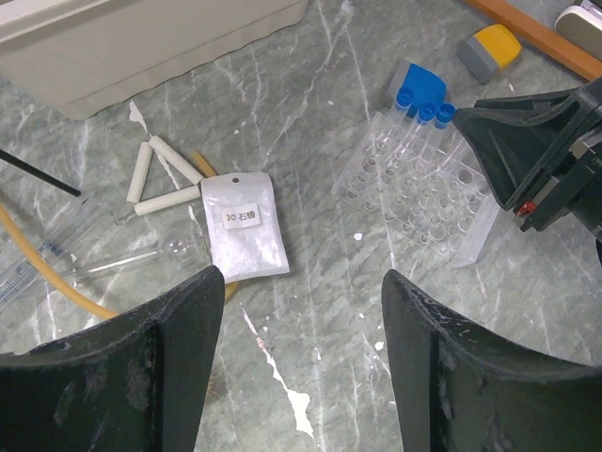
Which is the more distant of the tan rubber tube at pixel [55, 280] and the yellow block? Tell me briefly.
It's the yellow block.

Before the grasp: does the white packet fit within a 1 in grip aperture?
No

